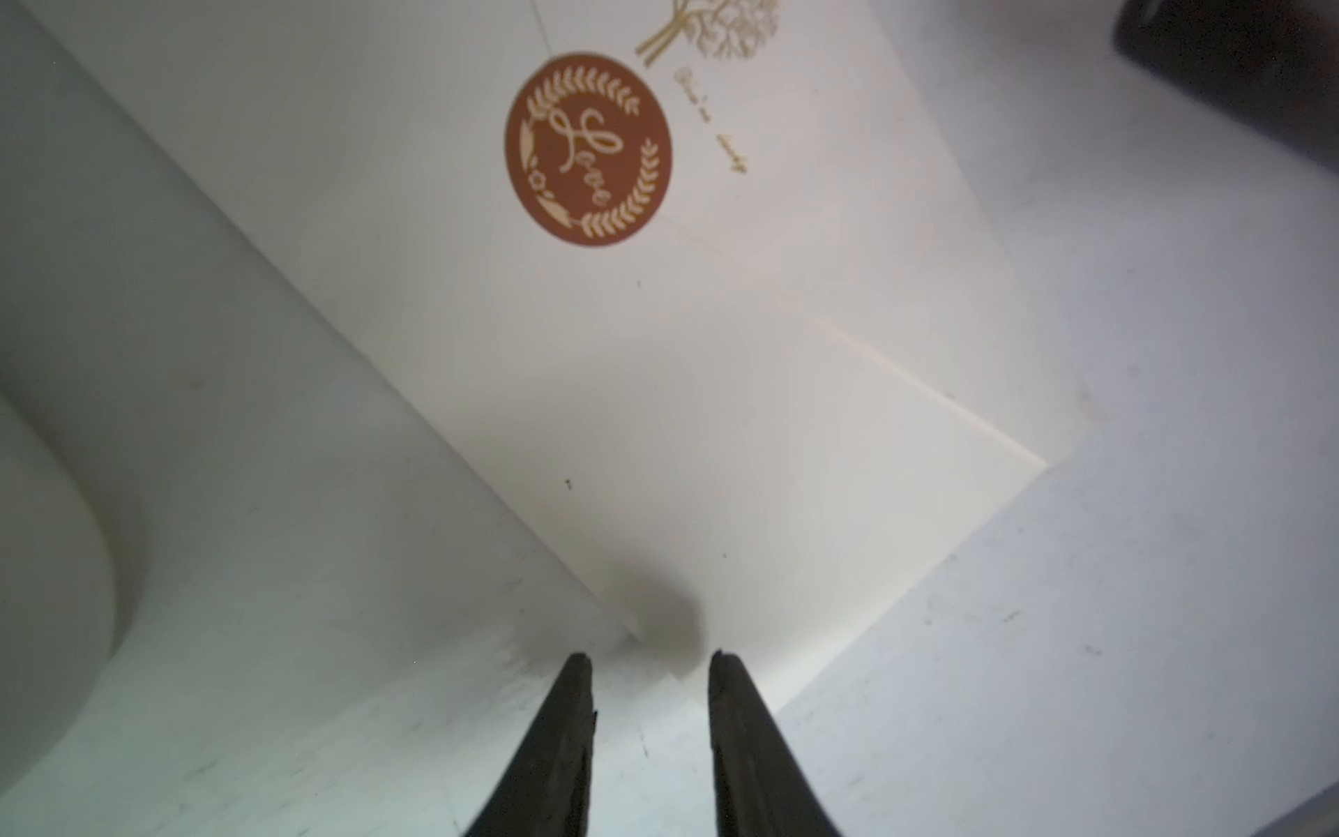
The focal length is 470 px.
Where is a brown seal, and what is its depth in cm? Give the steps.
Location: (588, 129)
Edges: (505, 149), (670, 149)
Size in pixels = 670 - 505 = 165 px
Real size ≈ 3.0 cm
Depth = focal length · real size / size in pixels = 470 · 3.0 / 165 = 8.5 cm
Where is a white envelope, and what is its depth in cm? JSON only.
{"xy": [755, 399], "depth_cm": 9.7}
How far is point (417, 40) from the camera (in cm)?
7.9
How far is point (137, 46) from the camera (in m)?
0.075
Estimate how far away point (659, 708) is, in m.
0.109
